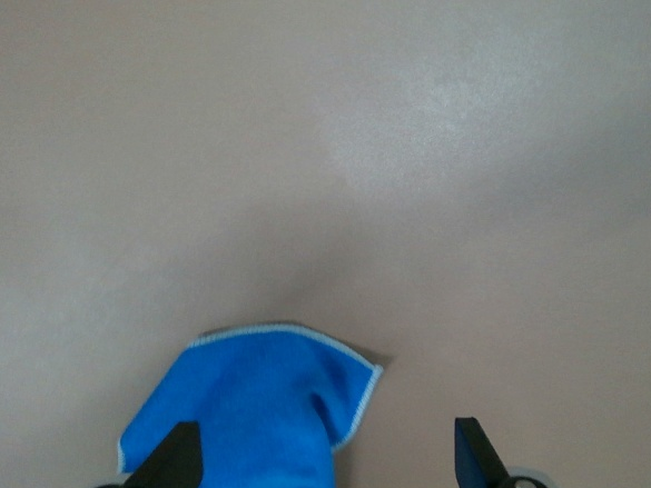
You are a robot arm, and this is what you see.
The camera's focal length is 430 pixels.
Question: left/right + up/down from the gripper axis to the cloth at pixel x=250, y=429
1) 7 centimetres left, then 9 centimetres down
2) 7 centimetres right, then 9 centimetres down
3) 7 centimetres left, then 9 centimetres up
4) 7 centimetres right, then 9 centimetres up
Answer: 1)

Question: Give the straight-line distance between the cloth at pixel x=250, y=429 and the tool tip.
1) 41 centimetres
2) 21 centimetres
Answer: 2)

